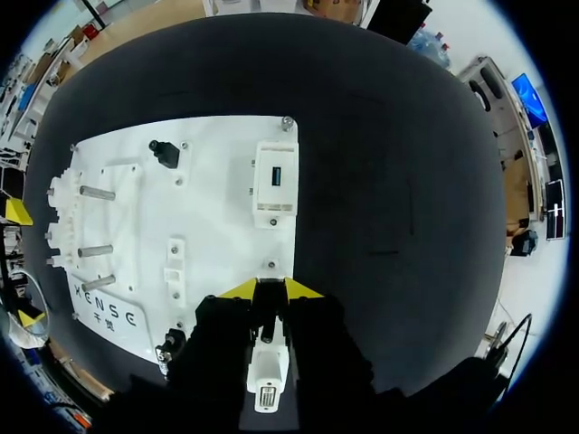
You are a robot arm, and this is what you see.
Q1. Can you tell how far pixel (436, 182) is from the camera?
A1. I'd estimate 15.8 cm.

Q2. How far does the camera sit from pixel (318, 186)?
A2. It's 15.0 cm away.

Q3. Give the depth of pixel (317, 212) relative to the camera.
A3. Pixel (317, 212) sits about 14.9 cm away.

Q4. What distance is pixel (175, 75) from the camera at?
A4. Maybe 14.9 cm.

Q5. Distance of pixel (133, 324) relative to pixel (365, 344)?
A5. About 23.5 cm apart.

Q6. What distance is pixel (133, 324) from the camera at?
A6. Its depth is about 12.5 cm.

